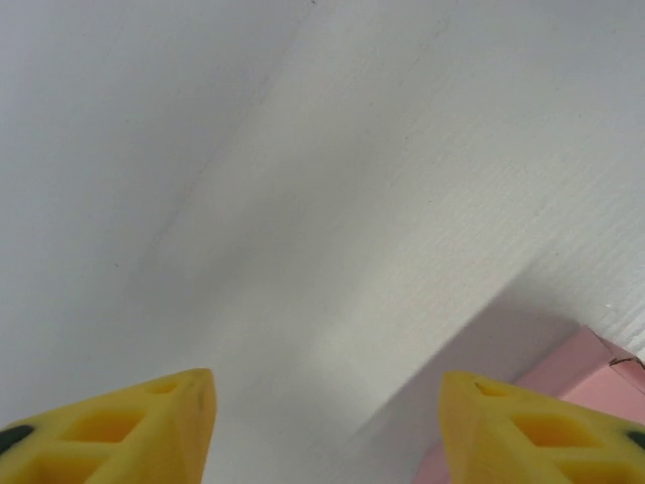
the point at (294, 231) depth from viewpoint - 8.2 inches
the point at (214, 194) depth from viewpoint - 8.8 inches
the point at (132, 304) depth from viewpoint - 9.8 inches
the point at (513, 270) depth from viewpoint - 7.0 inches
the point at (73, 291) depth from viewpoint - 10.5 inches
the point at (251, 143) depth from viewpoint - 8.4 inches
